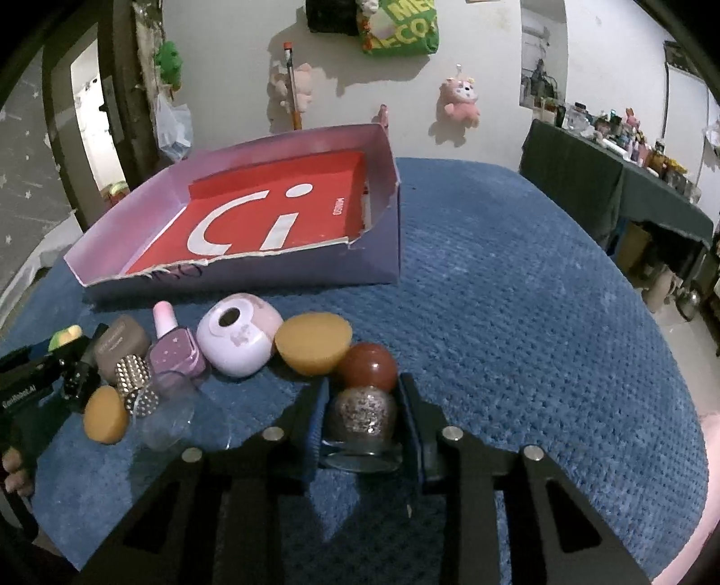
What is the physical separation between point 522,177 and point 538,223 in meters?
0.166

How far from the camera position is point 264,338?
13.0 cm

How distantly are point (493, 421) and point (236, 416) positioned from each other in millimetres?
124

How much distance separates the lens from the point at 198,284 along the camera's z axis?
169 millimetres

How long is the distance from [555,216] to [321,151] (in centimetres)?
29.2

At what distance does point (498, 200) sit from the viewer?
0.269 m

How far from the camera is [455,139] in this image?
3.637 ft

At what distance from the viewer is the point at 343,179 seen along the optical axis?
0.978 ft

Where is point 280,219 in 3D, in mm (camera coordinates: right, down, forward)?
(-79, -92, 254)

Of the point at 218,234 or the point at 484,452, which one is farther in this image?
the point at 218,234

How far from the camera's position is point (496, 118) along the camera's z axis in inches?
39.01

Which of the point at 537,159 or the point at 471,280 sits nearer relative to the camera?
the point at 471,280

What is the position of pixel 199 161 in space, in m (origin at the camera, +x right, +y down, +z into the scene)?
(-0.226, -0.211, 0.295)

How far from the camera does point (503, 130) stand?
1.032 m

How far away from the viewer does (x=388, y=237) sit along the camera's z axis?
15.0cm

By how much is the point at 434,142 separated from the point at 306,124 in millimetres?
624

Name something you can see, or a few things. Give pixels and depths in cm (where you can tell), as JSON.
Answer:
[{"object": "purple polish bottle", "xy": [173, 351], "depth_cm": 12.8}, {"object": "clear cup", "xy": [164, 405]}, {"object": "lilac round case", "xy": [238, 335], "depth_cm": 12.7}, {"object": "pink tray", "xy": [383, 152]}, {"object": "red-brown ball", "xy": [369, 367], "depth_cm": 11.2}, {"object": "glitter jar", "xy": [362, 416], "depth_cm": 9.6}]

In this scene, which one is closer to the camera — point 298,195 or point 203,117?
point 298,195
